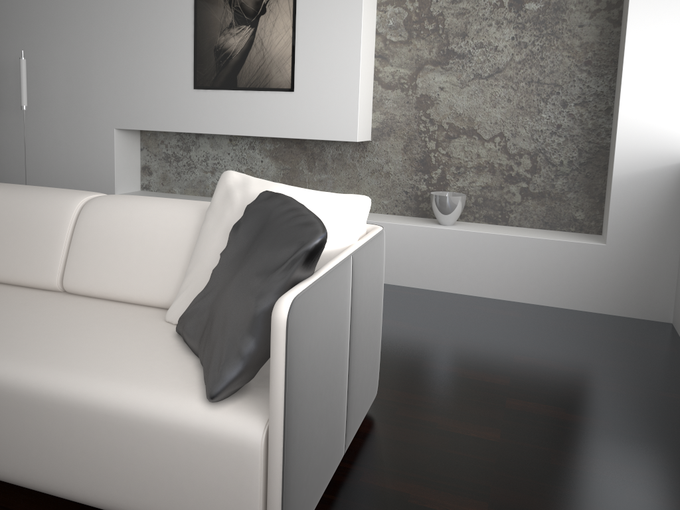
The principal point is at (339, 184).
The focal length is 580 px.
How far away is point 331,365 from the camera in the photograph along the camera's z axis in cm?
149

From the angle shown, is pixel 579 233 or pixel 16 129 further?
pixel 16 129

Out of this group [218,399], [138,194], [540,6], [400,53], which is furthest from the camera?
[138,194]

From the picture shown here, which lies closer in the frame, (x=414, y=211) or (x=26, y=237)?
(x=26, y=237)

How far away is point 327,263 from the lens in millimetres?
1509

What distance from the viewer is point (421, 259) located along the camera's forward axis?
3.55m

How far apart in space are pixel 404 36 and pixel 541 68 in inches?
33.9

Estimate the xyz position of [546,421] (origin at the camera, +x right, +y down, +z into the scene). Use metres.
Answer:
(0.73, 0.83, 2.05)

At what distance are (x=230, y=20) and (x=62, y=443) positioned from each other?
2.94m

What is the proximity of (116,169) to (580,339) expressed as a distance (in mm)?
3273

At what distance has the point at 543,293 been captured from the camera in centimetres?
332

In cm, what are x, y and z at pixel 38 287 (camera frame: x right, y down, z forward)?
(-110, 38, 213)

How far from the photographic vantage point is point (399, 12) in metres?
3.72

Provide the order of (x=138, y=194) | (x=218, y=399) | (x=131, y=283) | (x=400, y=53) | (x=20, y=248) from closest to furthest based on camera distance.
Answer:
(x=218, y=399), (x=131, y=283), (x=20, y=248), (x=400, y=53), (x=138, y=194)

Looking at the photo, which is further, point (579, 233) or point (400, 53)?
point (400, 53)

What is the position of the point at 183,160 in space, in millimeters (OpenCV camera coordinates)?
(-1174, -184, 4389)

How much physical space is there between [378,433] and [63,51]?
3702 mm

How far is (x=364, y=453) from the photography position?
1815 mm

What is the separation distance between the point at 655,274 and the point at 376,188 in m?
1.69

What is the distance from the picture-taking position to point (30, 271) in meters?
2.13

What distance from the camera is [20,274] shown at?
2136mm

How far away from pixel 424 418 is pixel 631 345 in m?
1.31

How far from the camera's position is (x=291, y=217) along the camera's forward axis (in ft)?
4.97
